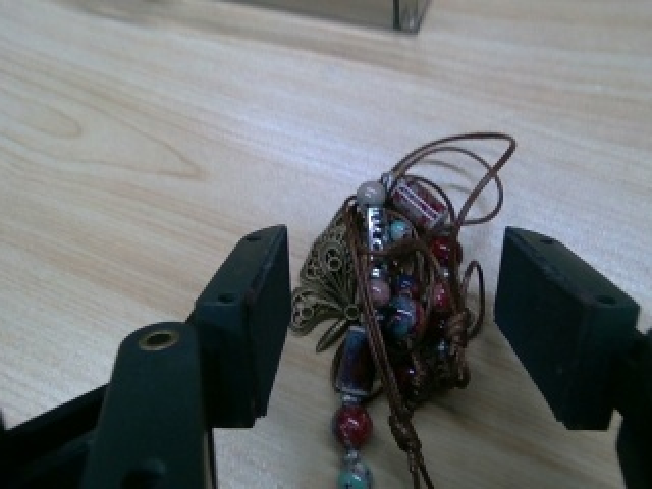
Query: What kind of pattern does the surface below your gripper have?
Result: Wood grain
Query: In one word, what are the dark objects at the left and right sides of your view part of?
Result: Gripper
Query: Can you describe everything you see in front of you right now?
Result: I'm looking down at a bundled piece of beaded jewelry with brown cords, colorful beads and an ornate bronze-colored metal piece, lying on a light surface. My two dark gripper fingers are on either side of it. Part of a clear-looking object is visible at the top edge of the view.
Query: Find which of the spot at column 153, row 37 and the brass filigree pendant at pixel column 400, row 292 lies farther from the camera. Use a full sentence.
Result: Between the brass filigree pendant at pixel column 400, row 292 and the spot at column 153, row 37, the one that lies farther from the camera is the spot at column 153, row 37.
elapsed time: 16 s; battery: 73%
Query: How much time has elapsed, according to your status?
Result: 16 s
